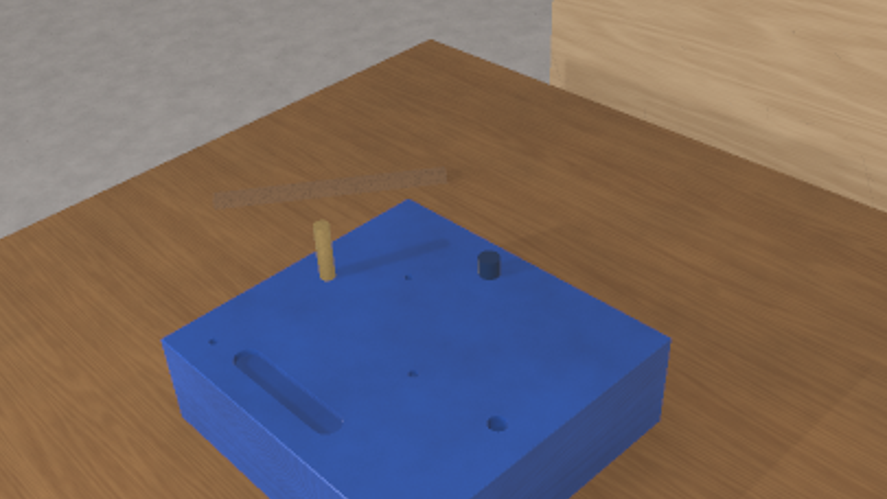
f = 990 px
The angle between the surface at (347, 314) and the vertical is 90 deg.
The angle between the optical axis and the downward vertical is 54 deg.
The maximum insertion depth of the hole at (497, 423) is 0.7 centimetres.
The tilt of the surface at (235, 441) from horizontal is 90 deg.
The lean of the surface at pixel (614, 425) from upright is 0 deg.
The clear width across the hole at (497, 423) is 0.9 centimetres.
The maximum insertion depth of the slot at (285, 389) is 0.4 centimetres.
